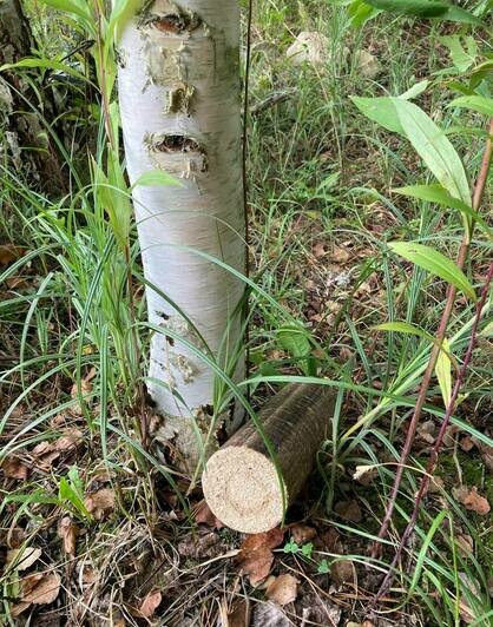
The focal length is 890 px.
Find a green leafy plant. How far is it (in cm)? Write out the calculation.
Pixel: (73, 493)
Edge pixels: (70, 468), (81, 517)
Apparent size = √((81 - 70)² + (517 - 468)²) = 50 px
Physical size ≈ 5.2 cm
Depth = focal length × physical size / apparent size = 890 × 5.2 / 50 = 92.6 cm
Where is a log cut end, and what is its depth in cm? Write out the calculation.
Pixel: (243, 489)
Edge pixels: (218, 450), (268, 529)
Apparent size = √((268 - 218)² + (529 - 450)²) = 93 px
Physical size ≈ 9.2 cm
Depth = focal length × physical size / apparent size = 890 × 9.2 / 93 = 88.0 cm
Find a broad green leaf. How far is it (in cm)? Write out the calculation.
Pixel: (433, 149)
Edge pixels: (398, 98), (468, 202)
Apparent size = √((468 - 398)² + (202 - 98)²) = 125 px
Physical size ≈ 9.5 cm
Depth = focal length × physical size / apparent size = 890 × 9.5 / 125 = 67.6 cm
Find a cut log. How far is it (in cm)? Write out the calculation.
Pixel: (256, 469)
Edge pixels: (222, 521), (324, 385)
Apparent size = √((324 - 222)² + (521 - 385)²) = 170 px
Physical size ≈ 16.9 cm
Depth = focal length × physical size / apparent size = 890 × 16.9 / 170 = 88.5 cm
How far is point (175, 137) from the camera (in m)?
0.81
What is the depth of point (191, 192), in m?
0.83
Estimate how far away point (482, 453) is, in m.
1.05
